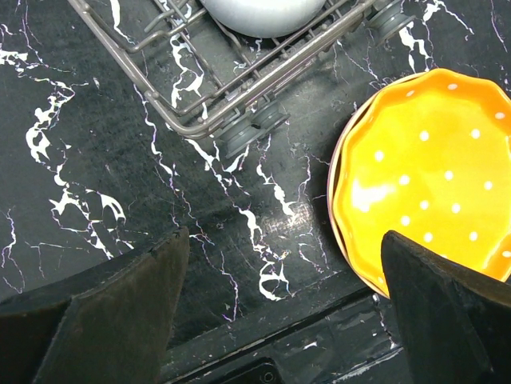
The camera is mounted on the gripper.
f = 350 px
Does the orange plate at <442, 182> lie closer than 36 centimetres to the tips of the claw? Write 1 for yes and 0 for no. 1
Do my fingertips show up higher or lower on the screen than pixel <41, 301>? higher
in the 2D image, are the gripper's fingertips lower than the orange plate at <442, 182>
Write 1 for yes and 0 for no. 1
